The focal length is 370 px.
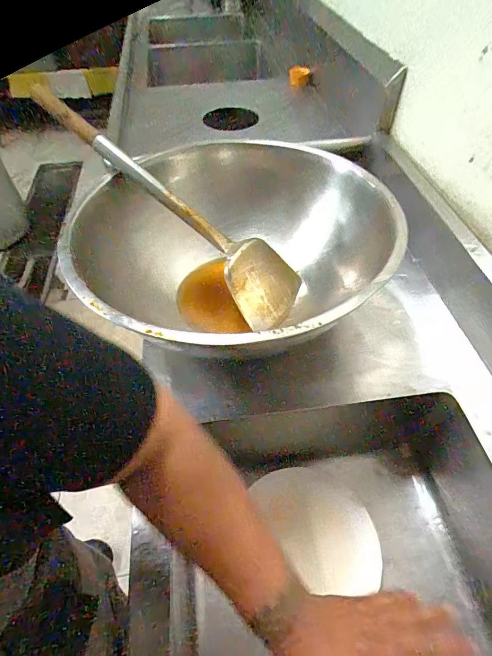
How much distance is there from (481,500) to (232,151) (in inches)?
32.01

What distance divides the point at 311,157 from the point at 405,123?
0.347 m

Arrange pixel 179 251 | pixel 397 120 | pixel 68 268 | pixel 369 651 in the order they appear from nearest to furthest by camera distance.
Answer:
1. pixel 369 651
2. pixel 68 268
3. pixel 179 251
4. pixel 397 120

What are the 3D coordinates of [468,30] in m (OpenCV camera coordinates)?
(0.405, -0.540, 0.678)

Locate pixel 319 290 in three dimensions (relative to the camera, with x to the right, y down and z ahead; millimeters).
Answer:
(143, -72, 721)

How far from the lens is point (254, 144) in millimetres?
752

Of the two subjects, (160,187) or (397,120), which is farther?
(397,120)

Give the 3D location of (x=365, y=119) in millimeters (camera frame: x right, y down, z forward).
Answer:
(287, -504, 901)

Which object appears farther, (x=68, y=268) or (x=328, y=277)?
(x=328, y=277)

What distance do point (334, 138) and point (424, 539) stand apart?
2.858 feet

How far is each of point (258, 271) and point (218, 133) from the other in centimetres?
28.8

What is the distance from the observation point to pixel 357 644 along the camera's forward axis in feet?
1.106

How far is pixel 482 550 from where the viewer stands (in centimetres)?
63.0

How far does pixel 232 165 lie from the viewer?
0.810 meters

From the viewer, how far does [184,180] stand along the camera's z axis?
2.591 feet

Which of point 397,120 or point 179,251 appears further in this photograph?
point 397,120

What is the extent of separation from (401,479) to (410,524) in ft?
0.249

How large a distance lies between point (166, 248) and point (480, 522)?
2.581 feet

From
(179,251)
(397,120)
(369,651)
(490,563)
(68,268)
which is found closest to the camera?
(369,651)

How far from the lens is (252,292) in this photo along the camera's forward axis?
2.211ft

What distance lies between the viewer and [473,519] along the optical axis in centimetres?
65.4

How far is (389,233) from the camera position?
603 mm

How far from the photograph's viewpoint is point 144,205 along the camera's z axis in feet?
2.265
